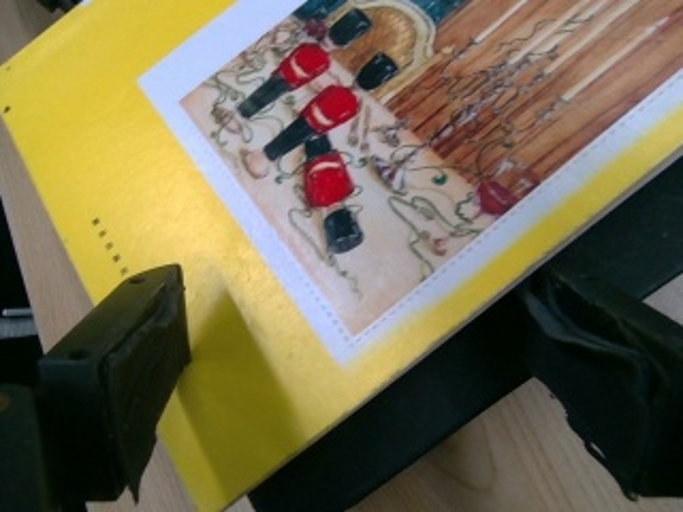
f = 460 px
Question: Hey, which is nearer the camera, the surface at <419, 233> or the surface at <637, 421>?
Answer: the surface at <637, 421>

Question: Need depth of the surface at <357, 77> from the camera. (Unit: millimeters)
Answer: 113 mm

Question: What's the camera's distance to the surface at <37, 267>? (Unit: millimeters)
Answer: 178 mm

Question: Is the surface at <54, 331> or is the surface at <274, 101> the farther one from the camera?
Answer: the surface at <54, 331>

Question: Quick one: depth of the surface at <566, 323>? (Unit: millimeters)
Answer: 81 mm

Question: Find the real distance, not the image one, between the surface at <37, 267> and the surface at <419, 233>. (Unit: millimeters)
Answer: 160 mm

